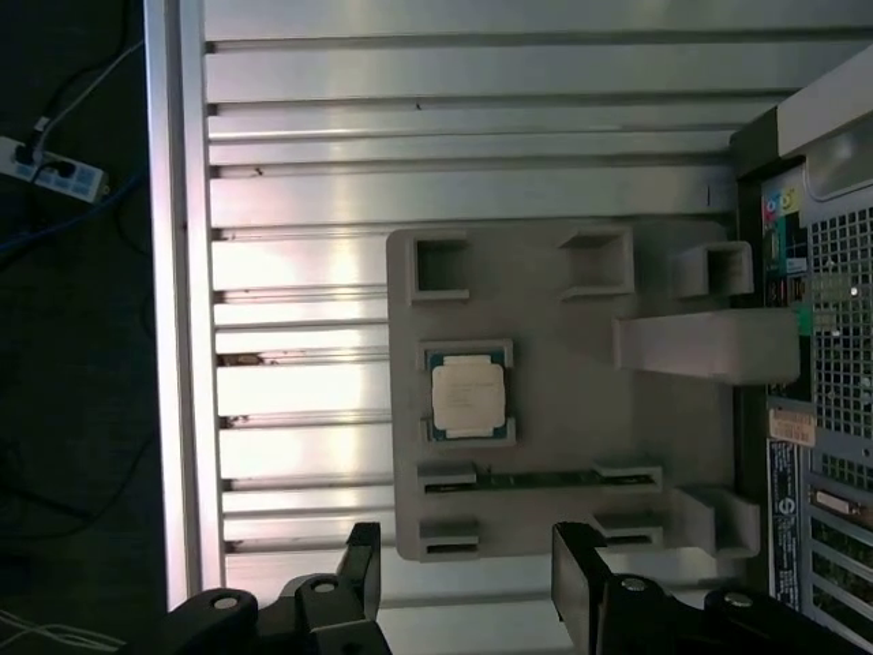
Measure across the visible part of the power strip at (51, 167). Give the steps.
True size ≈ 7.2 cm
Endpoints: (45, 187), (56, 154)
Size in the image = √((56 - 45)² + (187 - 154)²) = 35 px
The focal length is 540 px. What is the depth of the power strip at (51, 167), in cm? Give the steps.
Distance = focal length × true size / size in the image = 540 × 7.2 / 35 = 111.1 cm
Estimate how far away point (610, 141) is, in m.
0.347
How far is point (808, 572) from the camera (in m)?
0.326
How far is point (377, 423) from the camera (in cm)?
34.2
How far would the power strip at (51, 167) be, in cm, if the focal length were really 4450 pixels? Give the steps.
Distance = focal length × true size / size in the image = 4450 × 7.2 / 35 = 915.4 cm
